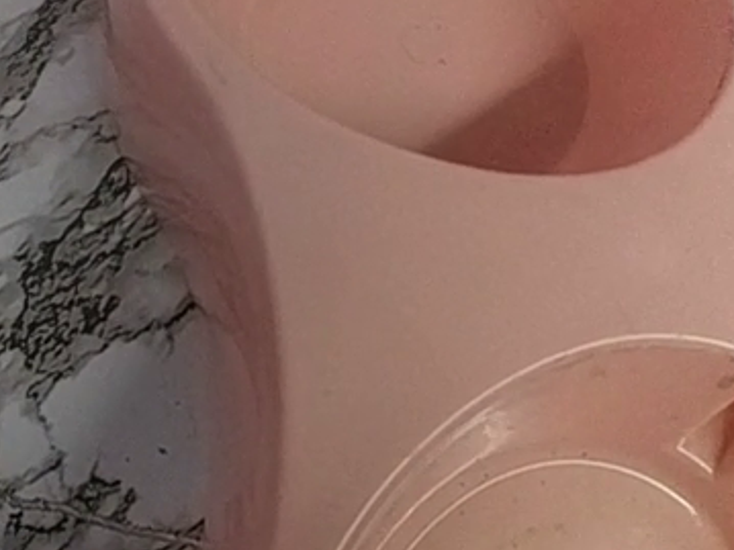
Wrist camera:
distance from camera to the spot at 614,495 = 14.5 centimetres
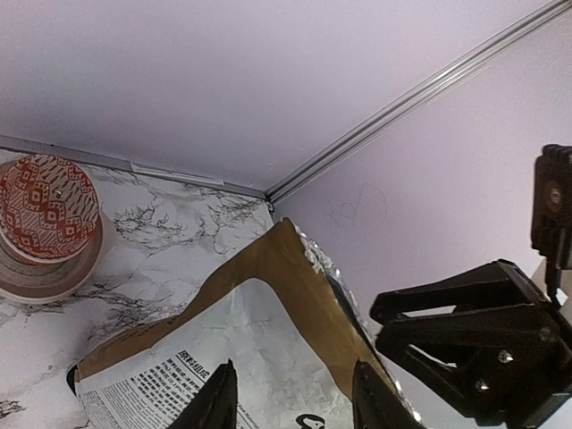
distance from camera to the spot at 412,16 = 40.7 centimetres
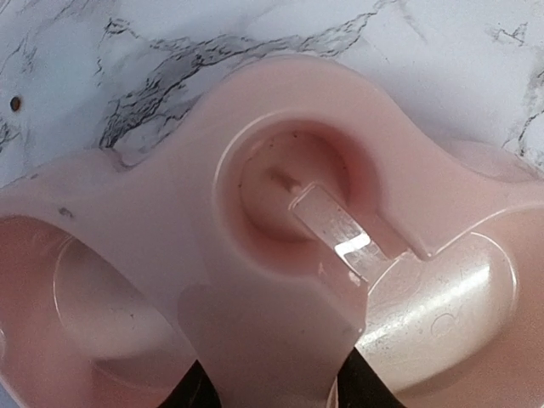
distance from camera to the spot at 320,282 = 6.6 centimetres
